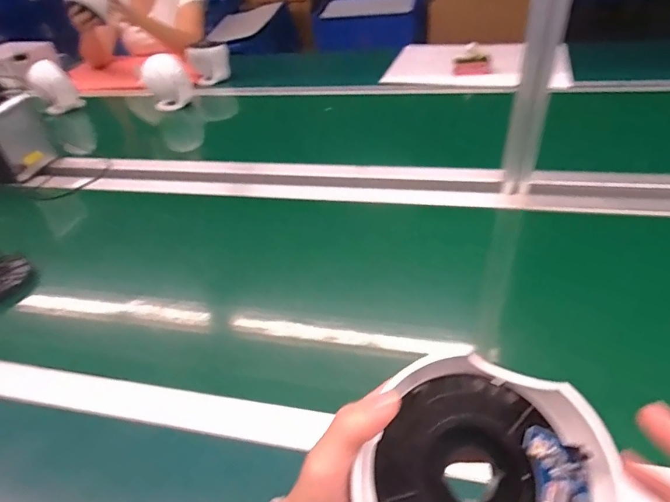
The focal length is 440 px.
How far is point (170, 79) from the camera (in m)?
1.18
